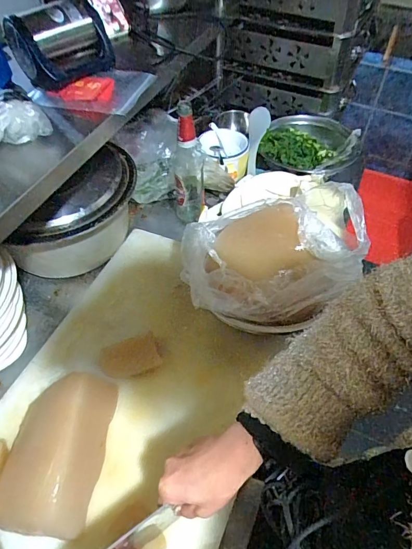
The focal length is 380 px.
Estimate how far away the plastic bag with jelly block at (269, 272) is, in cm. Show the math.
Opposite edges: (183, 280), (366, 230)
Real size ≈ 32.6 cm
Size in pixels = √((366 - 183)² + (280 - 230)²) = 190 px
Depth = focal length × real size / size in pixels = 380 × 32.6 / 190 = 65.2 cm
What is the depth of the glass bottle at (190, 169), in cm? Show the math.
Opposite edges: (186, 100), (189, 223)
Real size ≈ 25.7 cm
Size in pixels = √((189 - 186)² + (223 - 100)²) = 123 px
Depth = focal length × real size / size in pixels = 380 × 25.7 / 123 = 79.4 cm
